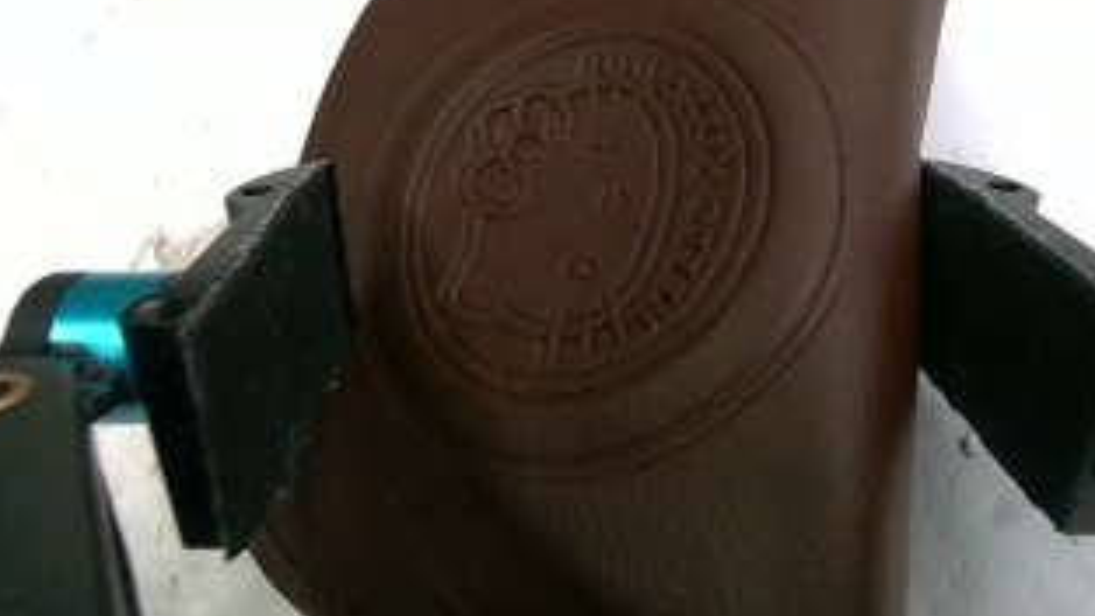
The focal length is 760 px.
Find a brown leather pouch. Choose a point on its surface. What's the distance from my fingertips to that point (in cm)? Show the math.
Where the fingertips would meet: pixel (618, 295), depth ≈ 11.2 cm
Brown leather pouch: pixel (599, 488), depth ≈ 7.8 cm
Ahead = object depth − fingertip depth = 7.8 − 11.2 = -3.4 cm
Right of the fingertips ≈ -0.5 cm
Down from the fingertips ≈ 1.8 cm
Straight-line distance = √(ahead² + right² + down²) = √((-3.4)² + (-0.5)² + 1.8²) = 3.9 cm
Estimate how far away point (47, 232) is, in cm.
14.9
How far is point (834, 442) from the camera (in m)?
0.07
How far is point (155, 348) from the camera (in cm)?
6.5
